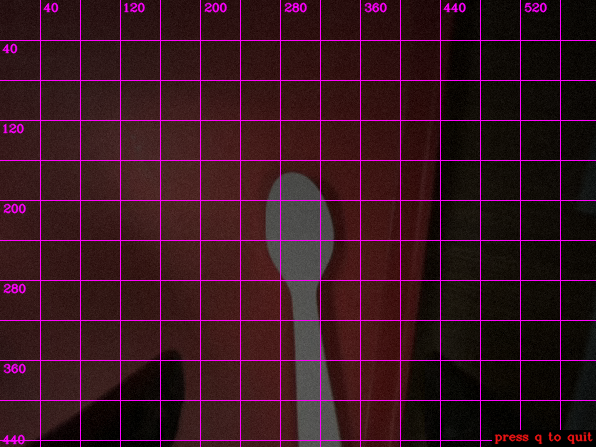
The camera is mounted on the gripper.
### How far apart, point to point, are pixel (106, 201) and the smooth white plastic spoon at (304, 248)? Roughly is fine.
12 cm

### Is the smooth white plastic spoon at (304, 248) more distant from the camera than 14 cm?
Yes

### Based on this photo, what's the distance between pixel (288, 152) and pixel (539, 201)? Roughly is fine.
12 cm

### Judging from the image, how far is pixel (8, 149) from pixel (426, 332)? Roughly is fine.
26 cm

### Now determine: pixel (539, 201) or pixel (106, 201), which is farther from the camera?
Pixel (106, 201)

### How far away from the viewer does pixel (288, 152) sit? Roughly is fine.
20 cm

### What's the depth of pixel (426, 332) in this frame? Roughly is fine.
20 cm

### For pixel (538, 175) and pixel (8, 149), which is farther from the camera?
Pixel (8, 149)

